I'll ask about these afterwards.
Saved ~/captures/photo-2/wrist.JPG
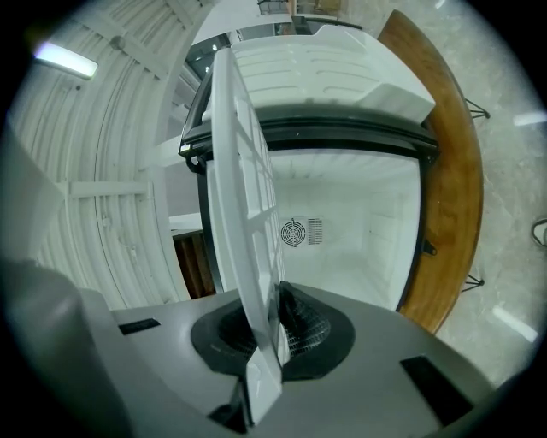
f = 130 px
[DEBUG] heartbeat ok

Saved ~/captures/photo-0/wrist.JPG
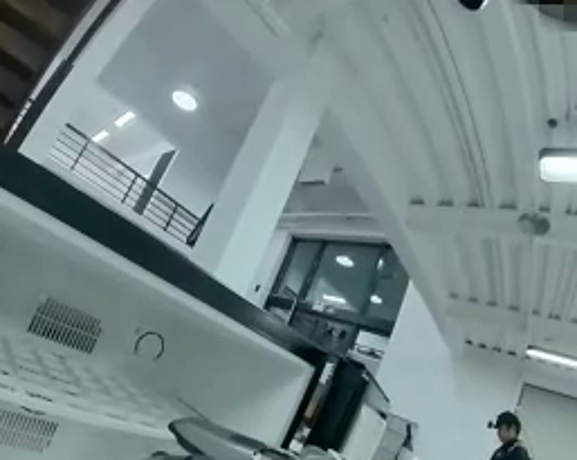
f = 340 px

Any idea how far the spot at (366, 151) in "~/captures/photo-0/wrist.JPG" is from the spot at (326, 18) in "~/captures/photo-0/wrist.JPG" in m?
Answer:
My estimate is 0.894 m.
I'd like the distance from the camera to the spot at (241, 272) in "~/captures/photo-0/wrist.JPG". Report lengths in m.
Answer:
Roughly 1.455 m from the viewpoint.
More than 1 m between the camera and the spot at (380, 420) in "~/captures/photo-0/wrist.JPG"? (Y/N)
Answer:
N
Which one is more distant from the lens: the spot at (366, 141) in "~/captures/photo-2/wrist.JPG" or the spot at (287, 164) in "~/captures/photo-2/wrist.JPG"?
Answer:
The spot at (287, 164) in "~/captures/photo-2/wrist.JPG", by depth.
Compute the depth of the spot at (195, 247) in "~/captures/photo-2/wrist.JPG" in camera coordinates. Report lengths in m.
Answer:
Its depth is about 2.006 m.
